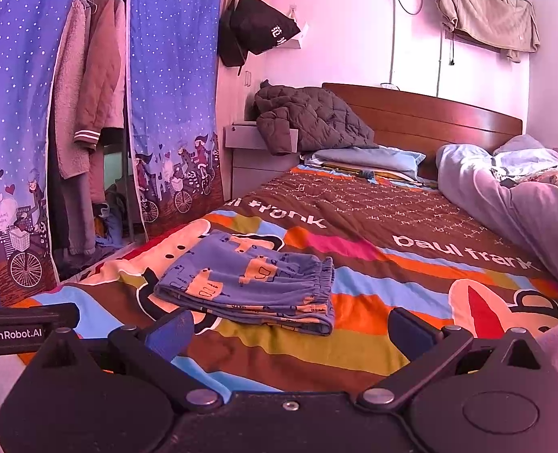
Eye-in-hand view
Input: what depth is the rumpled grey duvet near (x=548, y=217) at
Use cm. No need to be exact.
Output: About 53 cm
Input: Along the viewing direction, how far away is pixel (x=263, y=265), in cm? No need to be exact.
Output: About 43 cm
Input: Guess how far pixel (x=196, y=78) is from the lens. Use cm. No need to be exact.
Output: About 118 cm
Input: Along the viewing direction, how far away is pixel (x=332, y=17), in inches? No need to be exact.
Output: About 72 in
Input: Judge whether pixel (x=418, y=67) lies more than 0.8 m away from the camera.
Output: Yes
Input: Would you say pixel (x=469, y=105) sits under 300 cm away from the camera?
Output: Yes
